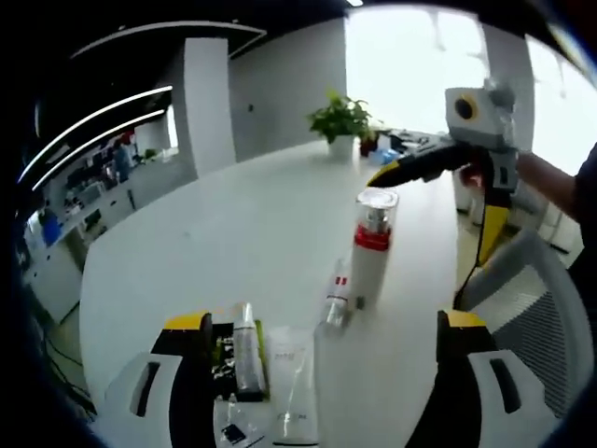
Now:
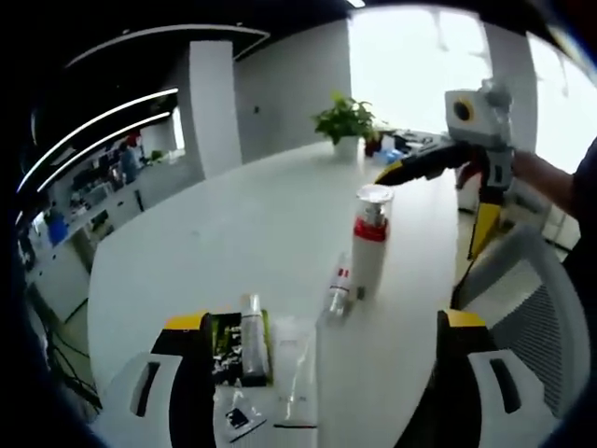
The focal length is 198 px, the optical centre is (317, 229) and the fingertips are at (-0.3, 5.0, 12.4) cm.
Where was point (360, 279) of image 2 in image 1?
[359, 288]
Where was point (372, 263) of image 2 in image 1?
[373, 272]
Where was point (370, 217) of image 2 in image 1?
[373, 225]
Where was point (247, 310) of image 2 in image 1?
[239, 321]
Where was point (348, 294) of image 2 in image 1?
[346, 304]
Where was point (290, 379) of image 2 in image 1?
[287, 395]
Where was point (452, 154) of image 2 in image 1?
[451, 155]
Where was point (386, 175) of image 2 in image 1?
[382, 176]
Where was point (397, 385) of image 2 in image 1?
[400, 398]
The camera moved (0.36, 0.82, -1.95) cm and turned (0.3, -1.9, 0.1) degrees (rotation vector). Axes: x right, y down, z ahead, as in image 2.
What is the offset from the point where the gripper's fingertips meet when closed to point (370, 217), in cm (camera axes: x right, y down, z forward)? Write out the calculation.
In image 1: (373, 225)
Lens distortion: small
With the camera's turn undone = (373, 225) rotated by (-0.3, 1.9, -0.1) degrees = (380, 226)
Parallax in x = 380 - 370 = 10 px
Pixels from centre = 380 - 317 = 63 px
Depth = (focal length * move right - pixels from centre * move ahead) / parallax = (198 * 0.36 - 63 * (-1.95)) / 10 = (71.28 - (-122.85)) / 10 = 194.13 / 10 = 19.4 cm
Right of the camera = (x - centre x) * depth / focal length = (370 - 317) * 19.4 / 198 = 5.2 cm
Down from the camera = (y - centre y) * depth / focal length = (217 - 229) * 19.4 / 198 = -1.2 cm
From the fingertips = (right, down, depth) - fingertips = (5.2, -1.2, 19.4) - (-0.3, 5.0, 12.4) = (5.5, -6.2, 7.0) cm
If I closed now, would that point be between the fingertips? no
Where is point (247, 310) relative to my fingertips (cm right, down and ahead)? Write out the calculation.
In image 1: (239, 321)
Lens distortion: too large to triangulate
Estimated depth ~ 23.4 cm
Right of the camera ~ -9.2 cm
Down from the camera ~ 10.6 cm
From the fingertips = (right, down, depth) - fingertips = (-9.2, 10.6, 23.4) - (-0.3, 5.0, 12.4) = (-8.9, 5.6, 11.0) cm
If I closed now, would that point be between the fingertips? no
